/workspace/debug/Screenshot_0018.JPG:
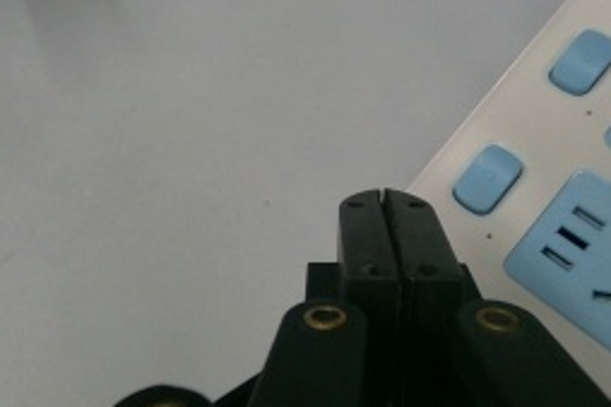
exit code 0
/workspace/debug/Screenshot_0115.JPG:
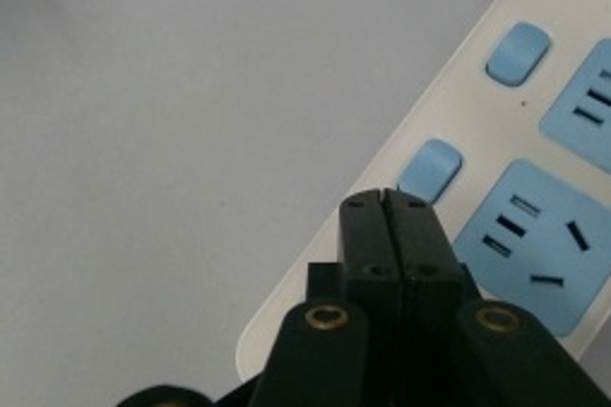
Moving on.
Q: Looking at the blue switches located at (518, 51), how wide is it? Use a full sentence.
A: The true width of the blue switches located at (518, 51) is 1.1 centimetres.
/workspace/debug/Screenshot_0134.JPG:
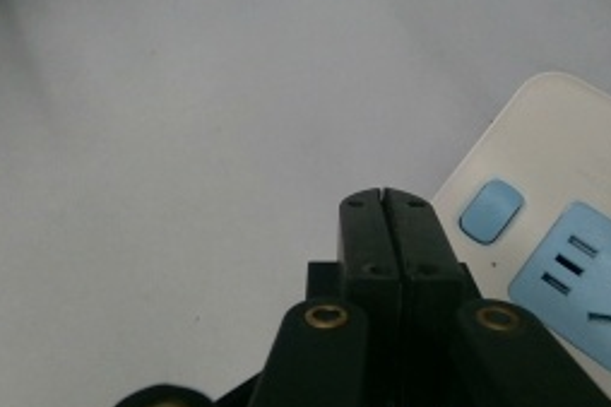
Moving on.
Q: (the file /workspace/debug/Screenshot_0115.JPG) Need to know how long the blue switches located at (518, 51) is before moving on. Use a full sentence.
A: Lengthwise, the blue switches located at (518, 51) comes in at around 1.8 centimetres.
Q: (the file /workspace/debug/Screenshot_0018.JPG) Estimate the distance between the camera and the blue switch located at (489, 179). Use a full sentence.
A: From the lens, the blue switch located at (489, 179) is about 13.5 centimetres away.
